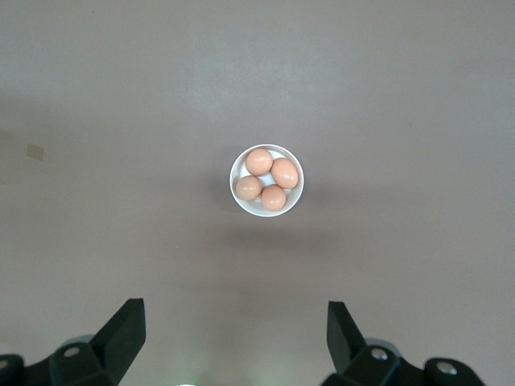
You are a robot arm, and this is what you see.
side offset from the jaws to the white bowl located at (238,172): left: 2.1 centimeters
sideways and up-down end effector shift to the top egg located at (258,162): right: 1.3 centimeters, up: 7.1 centimeters
the orange-brown egg located at (285,173) left-right offset relative to the gripper: right: 5.5 centimeters
TCP approach distance the orange-brown egg located at (285,173): 34.5 centimeters
vertical error from the gripper axis to the orange-brown egg located at (285,173), wrist view: up: 5.4 centimeters
